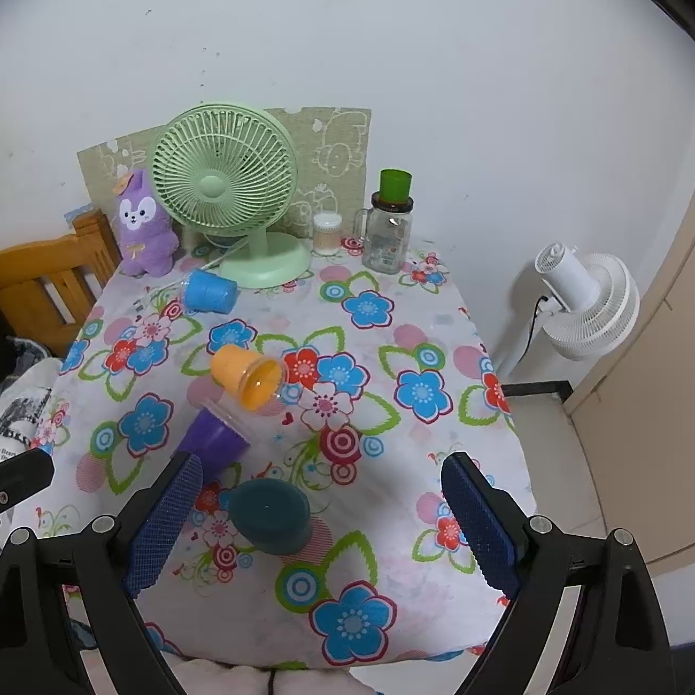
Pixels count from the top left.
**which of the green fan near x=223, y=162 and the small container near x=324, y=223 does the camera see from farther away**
Farther: the small container

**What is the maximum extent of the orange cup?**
around 9 cm

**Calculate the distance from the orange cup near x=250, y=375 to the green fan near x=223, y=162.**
About 27 cm apart.

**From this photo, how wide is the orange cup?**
Looks like 6 cm.

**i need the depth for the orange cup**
Roughly 38 cm from the viewpoint.

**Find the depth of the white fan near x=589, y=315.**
The camera is 55 cm from the white fan near x=589, y=315.

